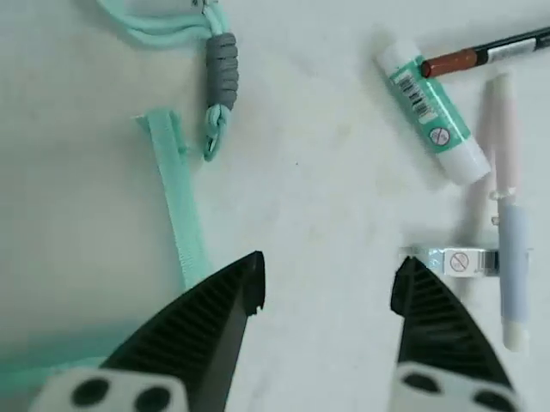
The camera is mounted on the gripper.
Estimate the distance from the camera to pixel (355, 306). Give it in inches.
=> Roughly 9.5 inches.
What's the distance to pixel (265, 215) from the camera position in inches?
=> Roughly 8.9 inches.
Please report the distance between the lens and pixel (289, 63). Give it in inches.
=> Roughly 8.6 inches.
Could you work out the distance between pixel (265, 215) and pixel (104, 221) in inches?
=> Roughly 3.5 inches.
